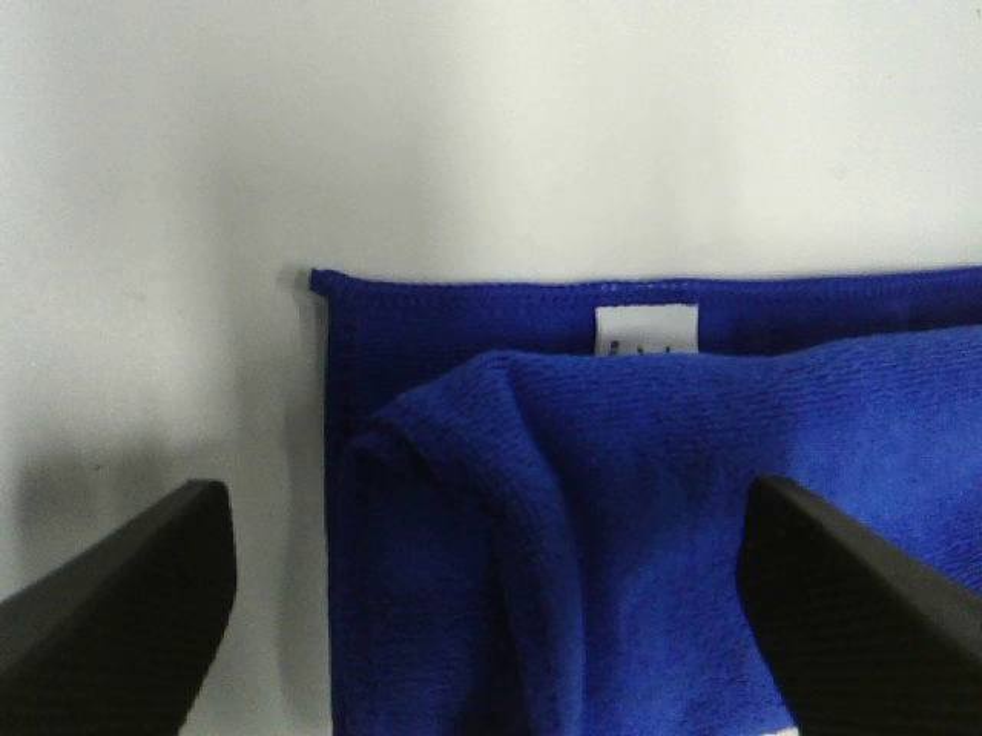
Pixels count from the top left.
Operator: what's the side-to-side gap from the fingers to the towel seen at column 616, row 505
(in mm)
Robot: 22 mm to the right.
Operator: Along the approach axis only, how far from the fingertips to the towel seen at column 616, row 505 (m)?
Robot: Approximately 0.008 m.
